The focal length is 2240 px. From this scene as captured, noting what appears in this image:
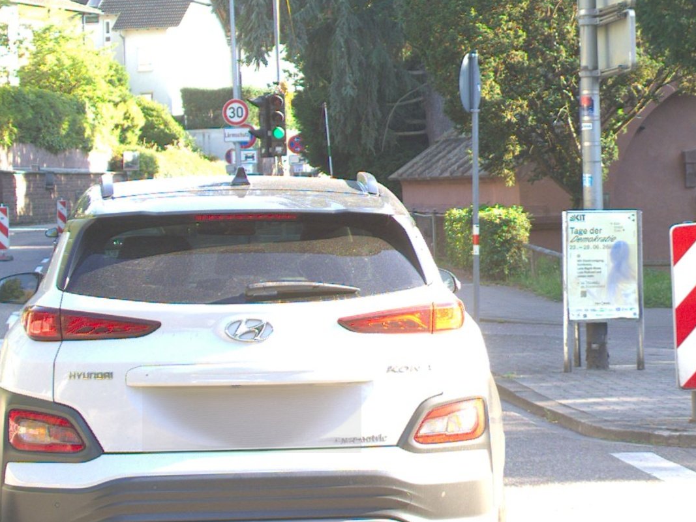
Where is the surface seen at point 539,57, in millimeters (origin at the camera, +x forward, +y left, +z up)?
(33994, -2928, 3077)

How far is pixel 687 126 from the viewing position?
134 ft

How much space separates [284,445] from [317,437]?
115 mm

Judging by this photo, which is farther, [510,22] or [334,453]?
[510,22]

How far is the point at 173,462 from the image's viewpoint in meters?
6.98

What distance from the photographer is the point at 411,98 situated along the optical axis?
189 feet

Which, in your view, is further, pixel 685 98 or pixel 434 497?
pixel 685 98

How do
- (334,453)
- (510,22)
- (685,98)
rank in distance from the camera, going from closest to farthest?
(334,453)
(510,22)
(685,98)

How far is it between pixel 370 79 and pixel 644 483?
133 ft

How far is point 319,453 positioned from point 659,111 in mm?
30613

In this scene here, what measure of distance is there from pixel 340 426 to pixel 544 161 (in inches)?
1200

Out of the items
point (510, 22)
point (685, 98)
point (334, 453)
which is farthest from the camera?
point (685, 98)

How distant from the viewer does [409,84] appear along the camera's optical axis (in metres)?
54.3

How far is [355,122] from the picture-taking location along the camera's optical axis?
2174 inches

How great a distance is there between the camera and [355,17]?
58.4 meters

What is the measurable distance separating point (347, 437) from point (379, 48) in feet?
152

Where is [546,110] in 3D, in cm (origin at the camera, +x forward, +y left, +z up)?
(3478, -309, 233)

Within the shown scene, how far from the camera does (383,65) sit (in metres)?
52.9

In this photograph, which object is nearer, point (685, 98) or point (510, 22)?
point (510, 22)

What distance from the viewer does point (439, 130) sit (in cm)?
5540

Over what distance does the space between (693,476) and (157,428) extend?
5.40 meters

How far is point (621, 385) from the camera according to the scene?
54.4 ft

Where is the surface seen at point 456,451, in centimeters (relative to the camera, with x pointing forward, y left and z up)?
(716, -35, -61)
